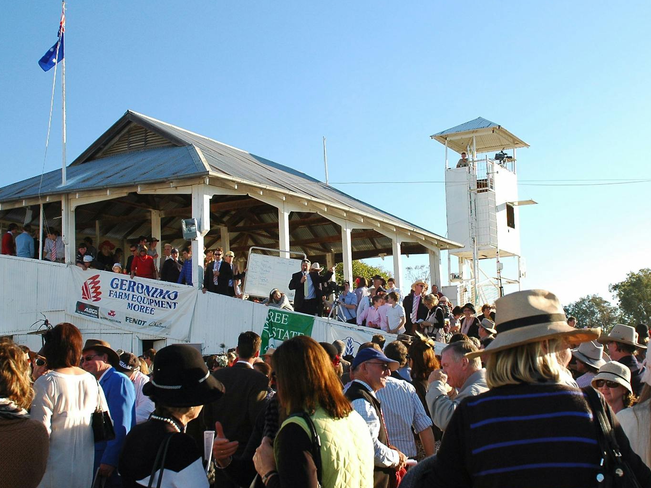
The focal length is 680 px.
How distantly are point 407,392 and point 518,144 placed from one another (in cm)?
2886

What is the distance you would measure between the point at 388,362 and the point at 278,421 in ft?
3.50

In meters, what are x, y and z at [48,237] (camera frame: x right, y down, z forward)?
(-7.26, -0.17, 17.94)

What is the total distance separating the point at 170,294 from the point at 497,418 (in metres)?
14.4

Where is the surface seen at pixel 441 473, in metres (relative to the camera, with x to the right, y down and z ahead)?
(0.44, 0.87, 2.59)

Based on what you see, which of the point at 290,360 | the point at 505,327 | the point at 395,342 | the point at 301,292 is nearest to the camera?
the point at 505,327

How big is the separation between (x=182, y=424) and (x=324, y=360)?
0.79 m

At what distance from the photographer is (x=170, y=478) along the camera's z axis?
3.18m

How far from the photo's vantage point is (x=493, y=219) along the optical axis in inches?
1196

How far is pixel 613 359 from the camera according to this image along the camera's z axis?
6966mm

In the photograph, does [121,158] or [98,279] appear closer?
[98,279]

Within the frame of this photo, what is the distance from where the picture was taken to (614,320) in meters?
47.9

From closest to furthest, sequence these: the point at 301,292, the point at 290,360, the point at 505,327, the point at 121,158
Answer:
the point at 505,327 → the point at 290,360 → the point at 301,292 → the point at 121,158

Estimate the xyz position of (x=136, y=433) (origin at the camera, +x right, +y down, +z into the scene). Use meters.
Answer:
(-0.91, 0.91, 3.29)

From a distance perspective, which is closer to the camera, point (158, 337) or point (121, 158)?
point (158, 337)

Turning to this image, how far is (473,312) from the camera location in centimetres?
1397

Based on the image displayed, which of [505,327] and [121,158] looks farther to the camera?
[121,158]

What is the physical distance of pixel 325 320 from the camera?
14.9 meters

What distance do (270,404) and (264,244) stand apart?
24.0 meters

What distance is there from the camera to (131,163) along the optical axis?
20349 millimetres

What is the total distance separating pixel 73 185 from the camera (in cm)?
1827

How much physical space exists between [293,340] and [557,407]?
4.38 feet

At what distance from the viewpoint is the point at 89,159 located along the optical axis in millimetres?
23751
